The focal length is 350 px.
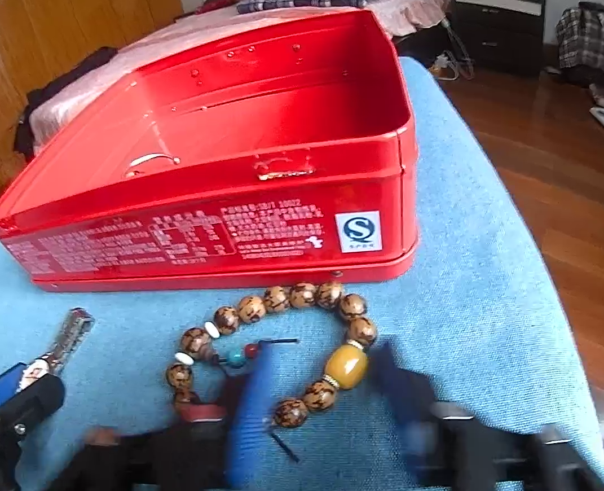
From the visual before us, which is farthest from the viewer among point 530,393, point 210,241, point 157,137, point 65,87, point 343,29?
point 65,87

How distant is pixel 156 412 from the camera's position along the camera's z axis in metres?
0.121

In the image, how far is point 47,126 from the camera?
40.09 inches

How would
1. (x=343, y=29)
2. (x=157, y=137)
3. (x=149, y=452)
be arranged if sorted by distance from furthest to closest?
(x=157, y=137) → (x=343, y=29) → (x=149, y=452)

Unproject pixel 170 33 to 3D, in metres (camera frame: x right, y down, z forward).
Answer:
(-0.692, -1.093, 1.453)

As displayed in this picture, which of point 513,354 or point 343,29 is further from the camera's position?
point 343,29

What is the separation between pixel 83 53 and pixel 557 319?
3.502 meters

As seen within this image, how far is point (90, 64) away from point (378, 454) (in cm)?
204.6

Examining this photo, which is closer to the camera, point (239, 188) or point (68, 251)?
point (239, 188)

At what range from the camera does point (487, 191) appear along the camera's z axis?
0.537ft

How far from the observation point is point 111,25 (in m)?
2.395

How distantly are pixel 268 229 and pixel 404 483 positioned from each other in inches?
3.90

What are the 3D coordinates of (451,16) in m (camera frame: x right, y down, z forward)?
(0.758, -1.220, 1.411)

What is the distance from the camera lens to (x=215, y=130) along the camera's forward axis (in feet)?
0.915

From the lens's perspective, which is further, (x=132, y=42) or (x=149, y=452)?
(x=132, y=42)

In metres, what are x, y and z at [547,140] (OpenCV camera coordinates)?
(0.882, -0.396, 0.989)

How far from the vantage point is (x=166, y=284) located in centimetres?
15.9

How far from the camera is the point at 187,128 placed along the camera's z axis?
29.7cm

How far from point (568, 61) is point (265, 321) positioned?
201.5 cm

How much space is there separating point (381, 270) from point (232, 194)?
65mm

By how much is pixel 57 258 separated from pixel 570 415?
0.800 ft

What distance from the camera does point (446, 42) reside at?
1504 mm

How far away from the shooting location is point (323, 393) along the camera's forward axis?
106 millimetres
